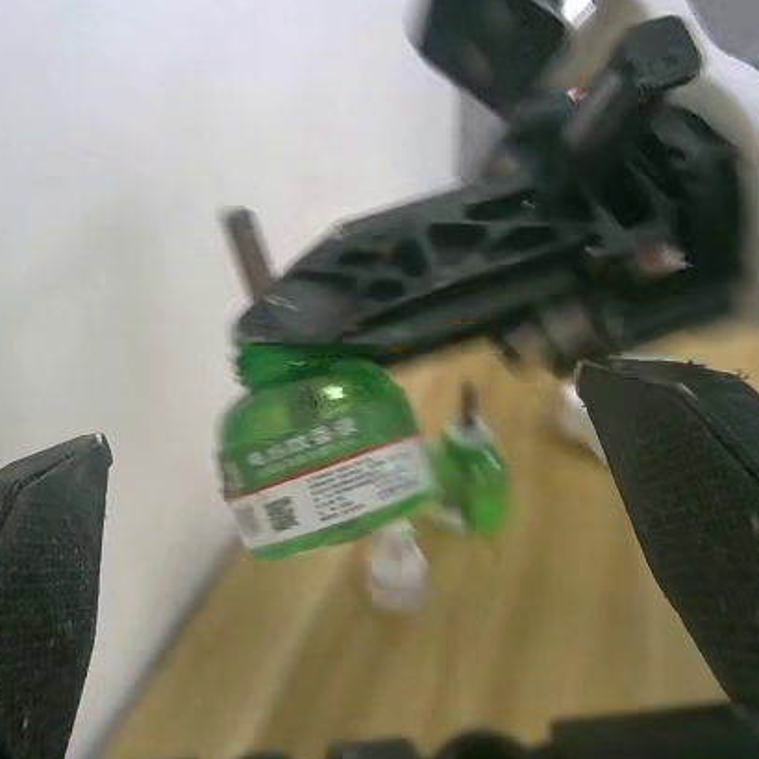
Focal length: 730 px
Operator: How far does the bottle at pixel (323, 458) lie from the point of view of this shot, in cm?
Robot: Roughly 14.2 centimeters from the viewpoint.
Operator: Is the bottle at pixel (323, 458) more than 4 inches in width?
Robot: nope
